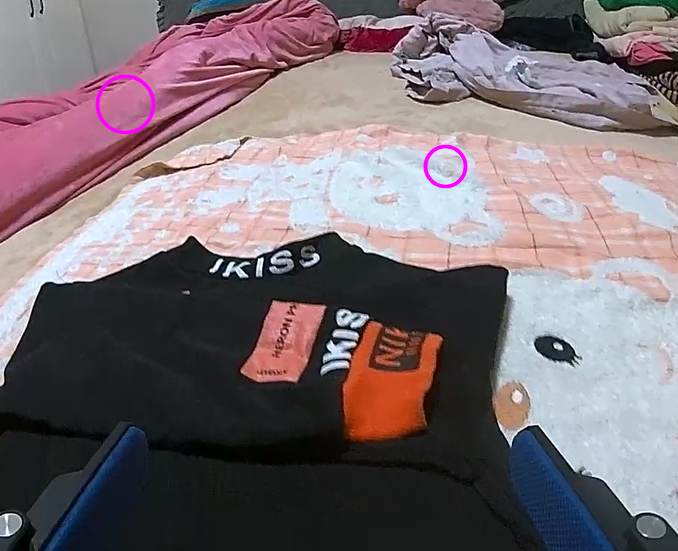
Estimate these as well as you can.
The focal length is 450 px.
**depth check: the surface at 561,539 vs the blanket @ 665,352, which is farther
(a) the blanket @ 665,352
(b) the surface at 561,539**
a

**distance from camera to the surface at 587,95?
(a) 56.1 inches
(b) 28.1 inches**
b

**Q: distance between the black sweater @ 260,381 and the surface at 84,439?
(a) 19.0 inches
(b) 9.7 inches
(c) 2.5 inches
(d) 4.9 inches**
d

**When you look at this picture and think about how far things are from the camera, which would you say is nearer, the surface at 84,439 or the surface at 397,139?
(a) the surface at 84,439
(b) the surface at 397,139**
a

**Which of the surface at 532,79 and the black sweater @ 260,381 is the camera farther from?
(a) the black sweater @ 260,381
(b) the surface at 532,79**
b

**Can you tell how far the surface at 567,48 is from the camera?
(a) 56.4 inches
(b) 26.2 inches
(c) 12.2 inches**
a

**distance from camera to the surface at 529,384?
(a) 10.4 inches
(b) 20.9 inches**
a

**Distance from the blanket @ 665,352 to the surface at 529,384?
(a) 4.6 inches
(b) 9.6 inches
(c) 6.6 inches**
a

